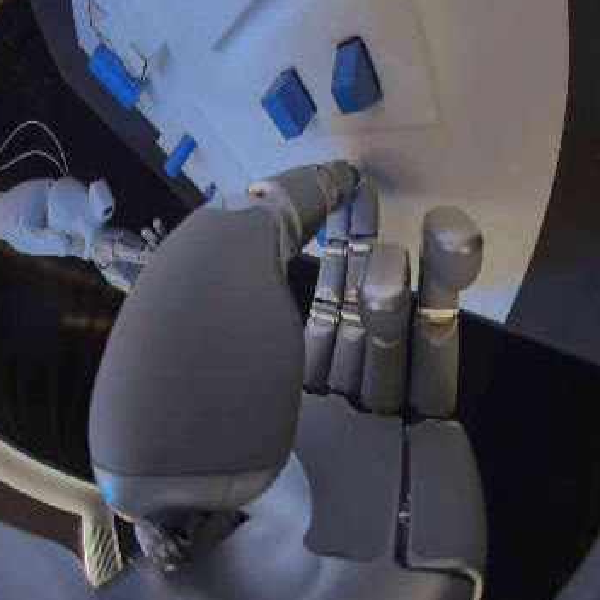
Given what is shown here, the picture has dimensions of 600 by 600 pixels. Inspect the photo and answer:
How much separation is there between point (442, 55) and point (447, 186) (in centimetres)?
5.5

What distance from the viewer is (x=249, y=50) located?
85 millimetres

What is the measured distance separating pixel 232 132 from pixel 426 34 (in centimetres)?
15.2

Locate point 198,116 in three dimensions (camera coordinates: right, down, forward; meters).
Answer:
(-0.088, -0.127, 0.161)

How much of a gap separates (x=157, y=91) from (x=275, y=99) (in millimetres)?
176

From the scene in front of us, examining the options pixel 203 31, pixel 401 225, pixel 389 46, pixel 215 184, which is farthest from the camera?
pixel 215 184

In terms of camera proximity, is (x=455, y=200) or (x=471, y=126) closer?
(x=471, y=126)

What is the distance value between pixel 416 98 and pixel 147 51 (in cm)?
17.1

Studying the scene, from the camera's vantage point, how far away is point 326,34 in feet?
0.212

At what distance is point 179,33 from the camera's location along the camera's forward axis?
0.288 ft

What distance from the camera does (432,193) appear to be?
10.7 centimetres

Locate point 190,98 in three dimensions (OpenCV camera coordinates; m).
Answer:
(-0.090, -0.133, 0.145)

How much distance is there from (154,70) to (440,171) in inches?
9.03

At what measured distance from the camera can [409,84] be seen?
0.067 metres

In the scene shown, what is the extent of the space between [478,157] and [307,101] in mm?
82

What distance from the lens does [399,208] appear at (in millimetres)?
131

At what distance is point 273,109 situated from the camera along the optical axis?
8.8cm

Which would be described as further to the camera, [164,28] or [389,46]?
[164,28]

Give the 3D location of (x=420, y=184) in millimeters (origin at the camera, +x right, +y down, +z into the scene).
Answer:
(65, -47, 107)

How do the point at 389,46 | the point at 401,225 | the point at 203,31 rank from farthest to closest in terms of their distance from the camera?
the point at 401,225 → the point at 203,31 → the point at 389,46

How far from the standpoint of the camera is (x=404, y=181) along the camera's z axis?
111mm

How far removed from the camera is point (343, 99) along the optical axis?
6.7 cm

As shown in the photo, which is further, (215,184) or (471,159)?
(215,184)
